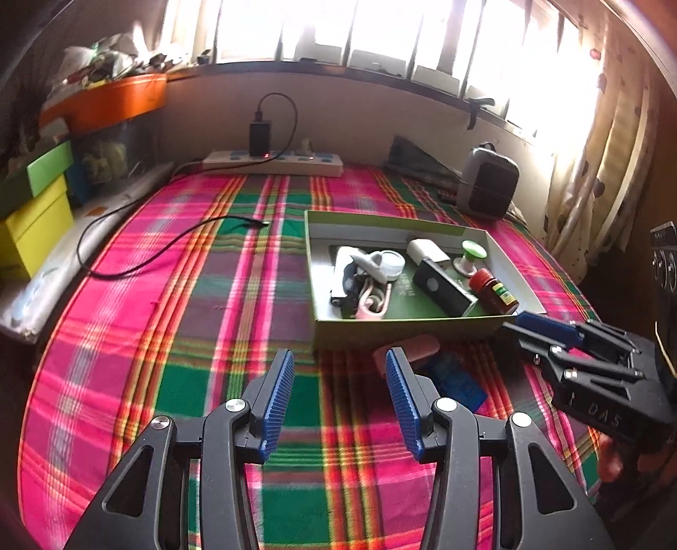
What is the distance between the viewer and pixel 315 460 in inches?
5.10

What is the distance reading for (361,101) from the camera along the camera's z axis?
17.36 inches

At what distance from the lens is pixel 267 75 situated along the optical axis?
0.381 m

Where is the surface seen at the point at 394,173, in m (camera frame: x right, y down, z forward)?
(0.126, -0.255, 0.533)

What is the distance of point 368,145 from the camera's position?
0.510 meters

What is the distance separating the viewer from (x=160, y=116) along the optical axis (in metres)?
0.372

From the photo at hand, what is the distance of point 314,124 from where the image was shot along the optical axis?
1.530 ft

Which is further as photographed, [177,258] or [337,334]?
[177,258]

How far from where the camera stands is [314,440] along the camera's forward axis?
139mm

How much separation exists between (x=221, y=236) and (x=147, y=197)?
0.205 meters

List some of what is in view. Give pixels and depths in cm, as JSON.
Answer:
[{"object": "black charger", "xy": [260, 138], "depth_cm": 39.6}, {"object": "red-capped bottle", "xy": [493, 292], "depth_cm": 22.8}, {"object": "blue card", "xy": [459, 381], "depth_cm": 16.7}, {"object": "dark bar", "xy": [440, 288], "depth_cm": 23.1}, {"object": "green-topped knob", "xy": [474, 250], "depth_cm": 27.0}, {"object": "white charger", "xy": [425, 250], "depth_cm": 26.8}]

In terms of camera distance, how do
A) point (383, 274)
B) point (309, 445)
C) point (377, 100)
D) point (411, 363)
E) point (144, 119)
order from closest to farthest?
point (309, 445)
point (411, 363)
point (383, 274)
point (144, 119)
point (377, 100)

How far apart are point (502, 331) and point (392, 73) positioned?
56.1 cm

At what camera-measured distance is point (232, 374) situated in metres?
0.161

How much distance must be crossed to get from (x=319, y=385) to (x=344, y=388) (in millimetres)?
17

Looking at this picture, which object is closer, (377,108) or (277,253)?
(277,253)

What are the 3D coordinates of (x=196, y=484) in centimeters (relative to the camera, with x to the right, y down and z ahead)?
(-8.3, 11.5, 10.2)

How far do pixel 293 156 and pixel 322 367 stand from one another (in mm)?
405
